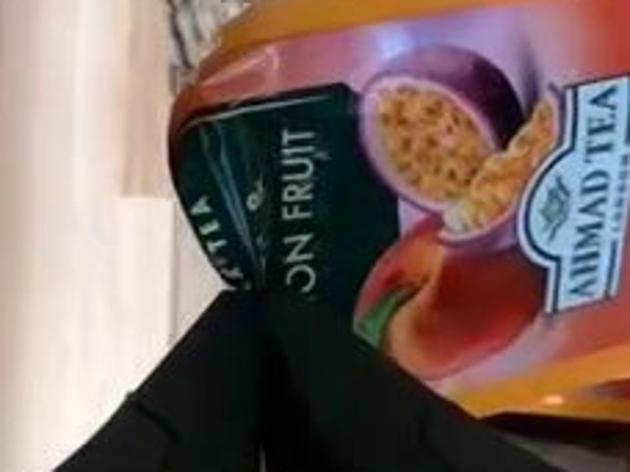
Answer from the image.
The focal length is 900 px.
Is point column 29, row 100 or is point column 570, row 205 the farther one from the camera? point column 29, row 100
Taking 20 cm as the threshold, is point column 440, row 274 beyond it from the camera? no
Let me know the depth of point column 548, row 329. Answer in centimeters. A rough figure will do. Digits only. 13
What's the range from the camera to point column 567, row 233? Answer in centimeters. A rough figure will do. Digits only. 12
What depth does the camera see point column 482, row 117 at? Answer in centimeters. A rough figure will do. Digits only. 11
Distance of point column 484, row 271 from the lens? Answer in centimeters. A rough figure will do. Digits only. 12
